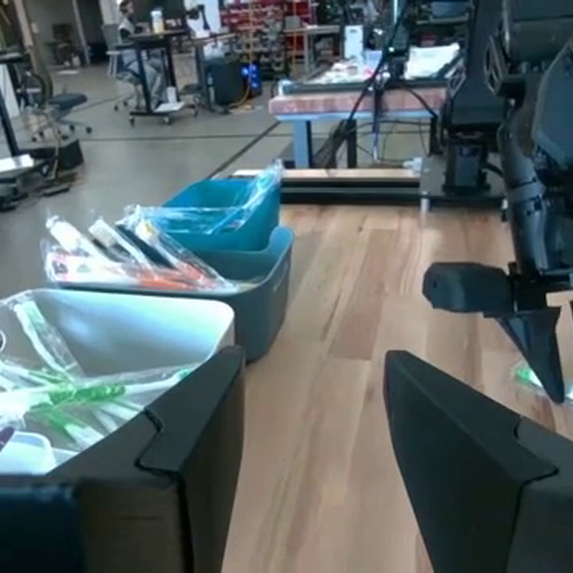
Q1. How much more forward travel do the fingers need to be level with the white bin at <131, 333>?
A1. Looks like 11.0 in.

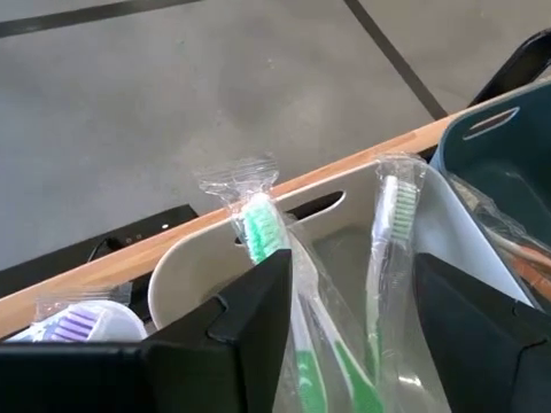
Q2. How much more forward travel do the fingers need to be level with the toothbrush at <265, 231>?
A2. Looks like 1.6 in.

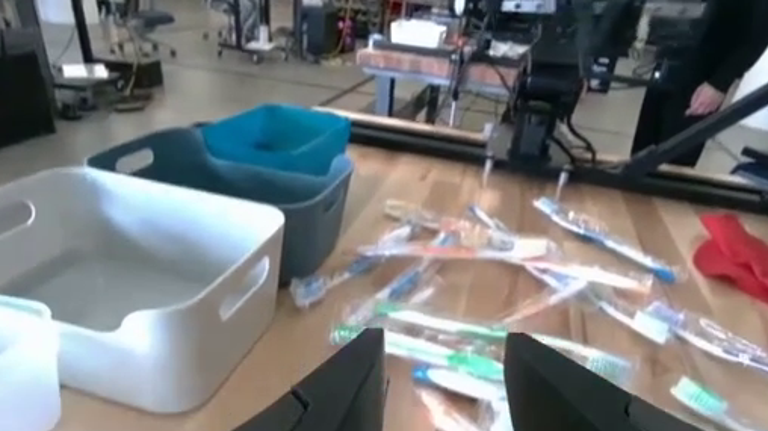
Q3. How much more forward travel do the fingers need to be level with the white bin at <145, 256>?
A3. Looks like 11.3 in.

